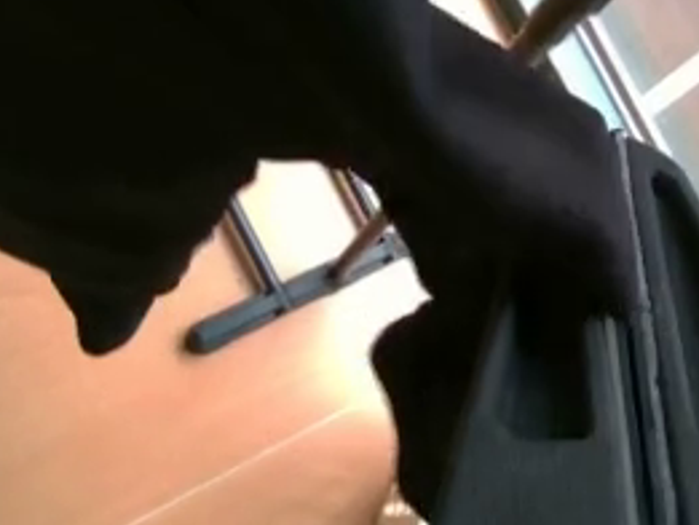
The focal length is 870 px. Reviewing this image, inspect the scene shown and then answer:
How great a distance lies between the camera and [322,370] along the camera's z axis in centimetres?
116.1

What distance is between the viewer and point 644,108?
4.527ft

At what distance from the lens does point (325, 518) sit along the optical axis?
44.38 inches

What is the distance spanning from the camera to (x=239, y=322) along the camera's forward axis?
1.13m

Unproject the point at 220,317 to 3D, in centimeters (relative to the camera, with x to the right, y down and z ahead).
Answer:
(-15.5, 6.7, 113.5)

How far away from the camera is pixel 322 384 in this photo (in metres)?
1.16

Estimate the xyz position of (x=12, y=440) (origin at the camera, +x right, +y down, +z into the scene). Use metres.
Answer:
(-0.368, 0.196, 1.073)

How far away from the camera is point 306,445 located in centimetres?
113.6

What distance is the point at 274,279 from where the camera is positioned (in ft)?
3.83

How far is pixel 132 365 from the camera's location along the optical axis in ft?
3.67

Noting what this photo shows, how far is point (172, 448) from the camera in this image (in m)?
1.11
